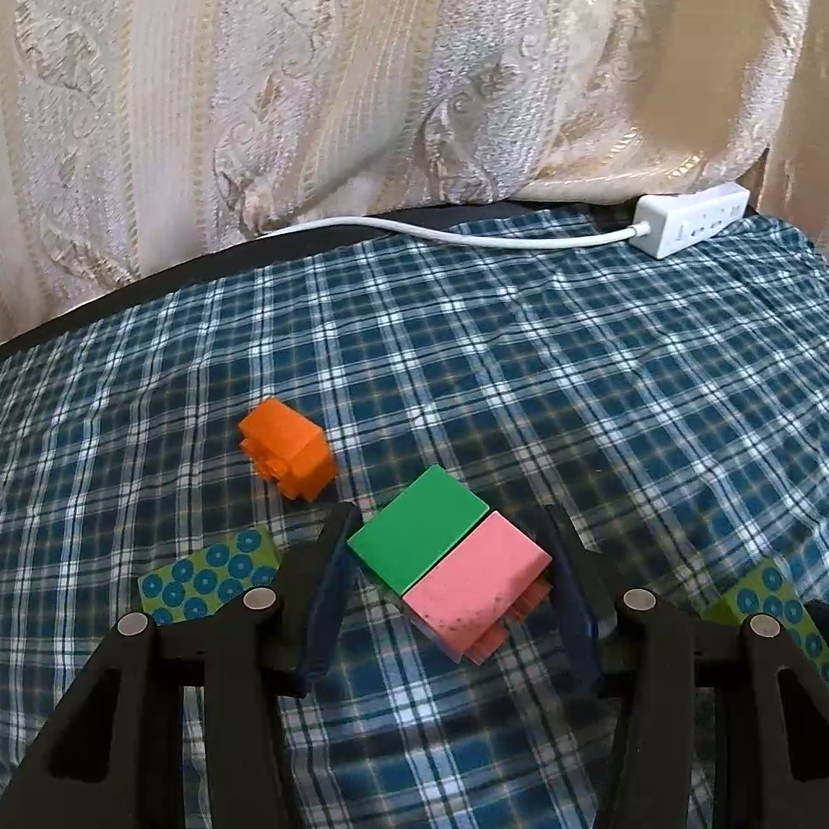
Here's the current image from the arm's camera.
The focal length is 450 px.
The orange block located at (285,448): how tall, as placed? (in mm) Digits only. 30
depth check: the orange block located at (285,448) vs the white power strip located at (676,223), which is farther white power strip
